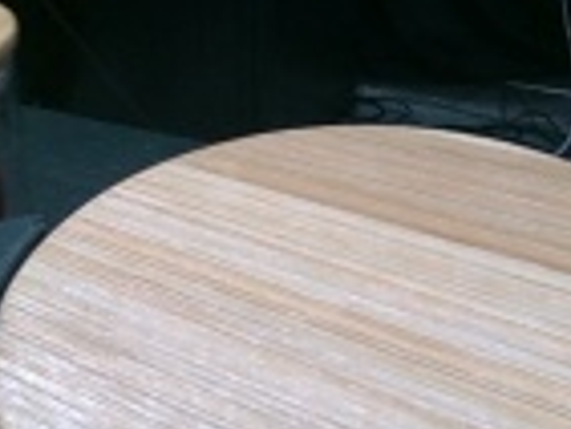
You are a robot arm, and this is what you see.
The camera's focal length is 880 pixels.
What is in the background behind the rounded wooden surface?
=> A dark area with some cables
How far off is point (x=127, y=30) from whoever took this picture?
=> About 182.9cm.
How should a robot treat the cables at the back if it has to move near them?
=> Steer clear to avoid snagging them
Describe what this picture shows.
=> A slightly blurry view of a light wooden surface with a curved edge and striped grain, with a dark background and some cables behind it.
